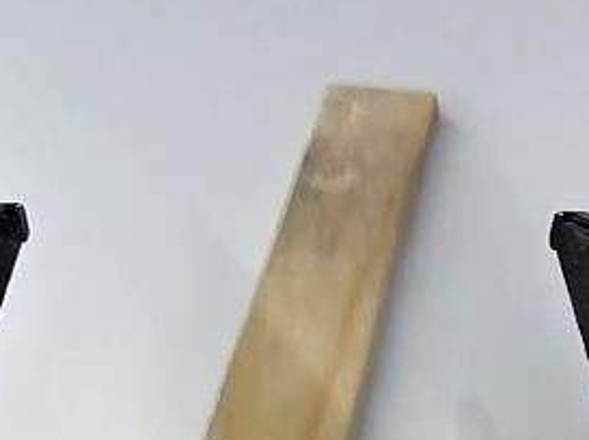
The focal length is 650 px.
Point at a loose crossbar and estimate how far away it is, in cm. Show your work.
Pixel: (305, 341)
Endpoints: (233, 350), (363, 396)
Apparent span = √((363 − 233)² + (396 − 350)²) = 138 px
Actual span ≈ 2.6 cm
Depth = focal length × actual span / apparent span = 650 × 2.6 / 138 = 12.2 cm
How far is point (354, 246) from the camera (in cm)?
12.7
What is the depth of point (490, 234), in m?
0.130
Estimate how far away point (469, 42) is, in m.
0.154
